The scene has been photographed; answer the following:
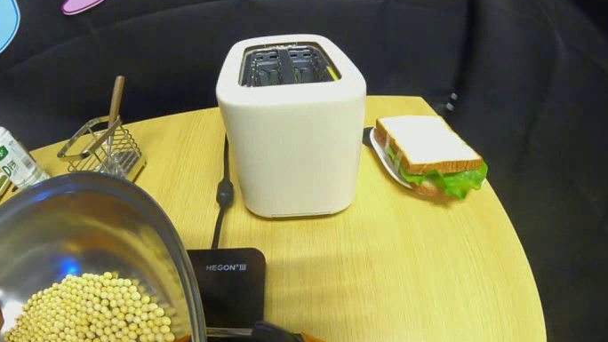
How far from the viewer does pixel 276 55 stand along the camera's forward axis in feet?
1.063

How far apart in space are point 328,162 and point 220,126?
0.290 metres

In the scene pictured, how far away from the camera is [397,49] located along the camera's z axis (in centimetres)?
63.0

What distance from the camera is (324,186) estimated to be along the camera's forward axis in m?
0.264

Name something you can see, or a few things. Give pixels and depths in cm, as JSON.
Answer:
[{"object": "pot", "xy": [64, 243], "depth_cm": 16.3}, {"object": "sandwich", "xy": [428, 159], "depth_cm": 29.3}, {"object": "white toaster", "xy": [292, 128], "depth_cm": 21.6}, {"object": "cooktop", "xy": [228, 279], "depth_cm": 19.8}]

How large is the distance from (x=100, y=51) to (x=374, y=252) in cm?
70.6

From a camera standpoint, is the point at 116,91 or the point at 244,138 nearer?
the point at 244,138

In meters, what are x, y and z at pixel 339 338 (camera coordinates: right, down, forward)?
(0.037, 0.153, 0.196)

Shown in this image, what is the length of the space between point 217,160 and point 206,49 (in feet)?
1.146

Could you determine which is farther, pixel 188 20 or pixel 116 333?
pixel 188 20

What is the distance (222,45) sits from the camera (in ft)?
1.848

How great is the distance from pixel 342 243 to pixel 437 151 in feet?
0.530

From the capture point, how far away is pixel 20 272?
0.136 meters

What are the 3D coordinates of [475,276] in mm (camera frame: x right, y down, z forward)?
(181, 107, 232)

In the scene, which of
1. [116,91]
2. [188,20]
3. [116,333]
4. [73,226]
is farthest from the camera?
[188,20]

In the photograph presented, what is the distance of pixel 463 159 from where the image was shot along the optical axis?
28.6 centimetres

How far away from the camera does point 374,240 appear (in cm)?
27.6

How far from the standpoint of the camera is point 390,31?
23.31 inches
